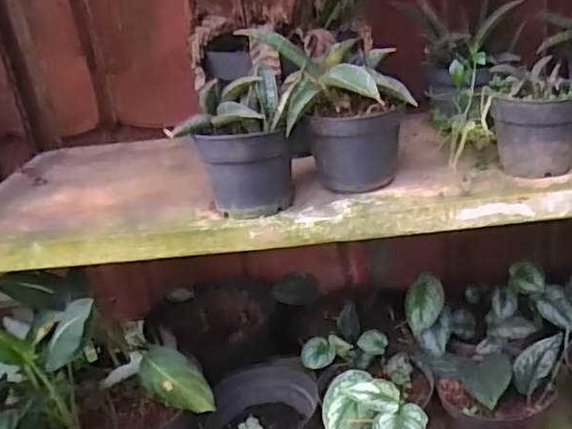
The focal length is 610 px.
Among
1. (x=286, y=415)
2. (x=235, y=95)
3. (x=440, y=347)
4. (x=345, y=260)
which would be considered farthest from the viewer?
(x=345, y=260)

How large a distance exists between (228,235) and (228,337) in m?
0.522

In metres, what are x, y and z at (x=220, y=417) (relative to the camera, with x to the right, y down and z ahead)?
(-0.105, 0.334, 1.014)

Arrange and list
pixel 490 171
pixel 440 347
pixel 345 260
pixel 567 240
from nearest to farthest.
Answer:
pixel 490 171 → pixel 440 347 → pixel 567 240 → pixel 345 260

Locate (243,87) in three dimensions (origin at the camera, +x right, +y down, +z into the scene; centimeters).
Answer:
(-4.2, -13.4, 66.8)

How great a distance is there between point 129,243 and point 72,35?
0.596m

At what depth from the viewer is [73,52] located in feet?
3.806

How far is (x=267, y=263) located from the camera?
1220mm

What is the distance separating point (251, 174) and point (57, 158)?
486 millimetres

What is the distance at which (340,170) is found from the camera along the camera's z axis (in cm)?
71.8

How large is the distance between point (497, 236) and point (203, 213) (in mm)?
726

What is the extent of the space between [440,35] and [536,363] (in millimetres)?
482

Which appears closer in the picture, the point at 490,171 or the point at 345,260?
the point at 490,171

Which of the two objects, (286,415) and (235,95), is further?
(286,415)

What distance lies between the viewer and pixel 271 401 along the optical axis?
1.026 meters

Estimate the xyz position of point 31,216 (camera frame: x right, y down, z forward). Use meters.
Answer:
(-0.302, 0.004, 0.792)

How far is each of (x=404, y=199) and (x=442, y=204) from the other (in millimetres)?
45

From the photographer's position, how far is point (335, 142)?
71.4 cm

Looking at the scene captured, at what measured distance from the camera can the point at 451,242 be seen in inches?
49.61

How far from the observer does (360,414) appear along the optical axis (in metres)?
0.762

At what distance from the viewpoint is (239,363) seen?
1.160 m

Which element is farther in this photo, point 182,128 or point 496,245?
point 496,245

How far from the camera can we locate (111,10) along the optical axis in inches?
44.63
